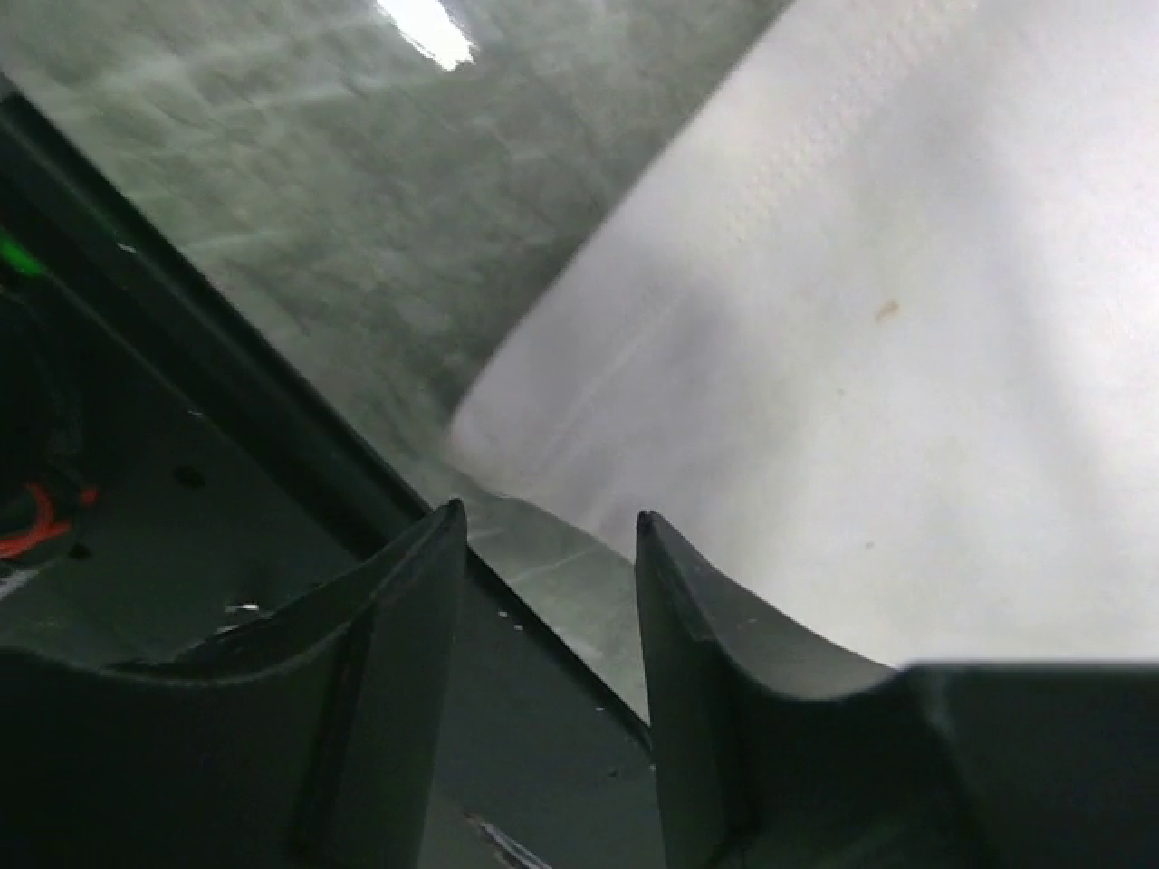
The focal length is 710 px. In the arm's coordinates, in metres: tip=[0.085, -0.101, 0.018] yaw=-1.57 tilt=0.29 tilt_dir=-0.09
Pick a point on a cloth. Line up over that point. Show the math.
Cloth: pixel (855, 339)
Where the gripper would land: (549, 481)
Error right in the picture ~ 0.061 m
Error up in the picture ~ 0.037 m
Picture right, in the arm's axes = (cos(yaw), sin(yaw)) = (cos(-1.57), sin(-1.57)) = (0.001, -1.000)
Picture up, in the arm's axes = (-sin(yaw), cos(yaw)) = (1.000, 0.001)
Move = error right * picture right + error up * picture up = 0.061 * (0.001, -1.000) + 0.037 * (1.000, 0.001) = (0.037, -0.061) m
New position = tip + move = (0.085, -0.101) + (0.037, -0.061) = (0.122, -0.162) m
Length of the move = sqrt(0.037**2 + (-0.061)**2) = 0.071 m
Lined up to begin with (within 0.02 m)? 0.071 >= 0.02, so no
